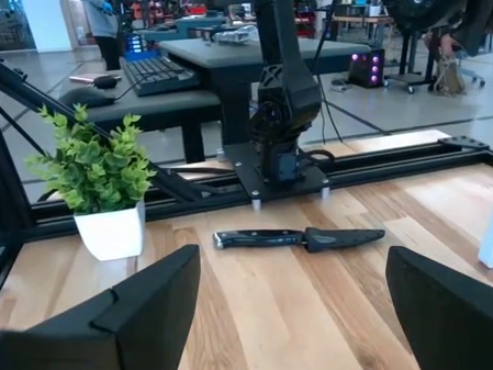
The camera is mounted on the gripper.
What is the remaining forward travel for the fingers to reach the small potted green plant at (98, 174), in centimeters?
24.2 cm forward.
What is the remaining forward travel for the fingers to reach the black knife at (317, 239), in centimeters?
27.6 cm forward.
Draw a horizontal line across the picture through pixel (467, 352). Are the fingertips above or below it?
In the picture, the fingertips are above pixel (467, 352).
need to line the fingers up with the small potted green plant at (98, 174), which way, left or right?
Left!
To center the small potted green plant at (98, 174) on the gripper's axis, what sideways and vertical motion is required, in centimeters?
The gripper should go 17.1 cm left and 4.4 cm down.
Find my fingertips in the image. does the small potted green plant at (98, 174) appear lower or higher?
The small potted green plant at (98, 174) is higher in the image.
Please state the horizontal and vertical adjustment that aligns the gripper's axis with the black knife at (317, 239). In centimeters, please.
In the gripper's frame, pointing the fingers straight at the black knife at (317, 239) calls for a shift of 5.5 cm right and 13.3 cm down.
